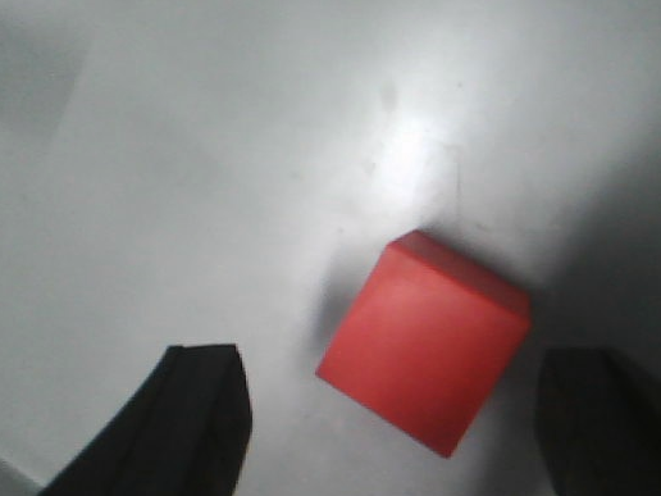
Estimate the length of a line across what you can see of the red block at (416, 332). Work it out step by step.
Physical span ≈ 3.4 cm
Opposite edges: (357, 296), (496, 381)
Span in pixels = √((496 - 357)² + (381 - 296)²) = 163 px
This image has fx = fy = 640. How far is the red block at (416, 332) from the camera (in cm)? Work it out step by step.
Depth = focal length · physical span / span in pixels = 640 · 3.4 / 163 = 13.3 cm
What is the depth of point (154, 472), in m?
0.08
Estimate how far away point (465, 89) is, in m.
0.17
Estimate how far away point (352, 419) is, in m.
0.19
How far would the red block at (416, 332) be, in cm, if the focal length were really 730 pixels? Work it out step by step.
Depth = focal length · physical span / span in pixels = 730 · 3.4 / 163 = 15.2 cm
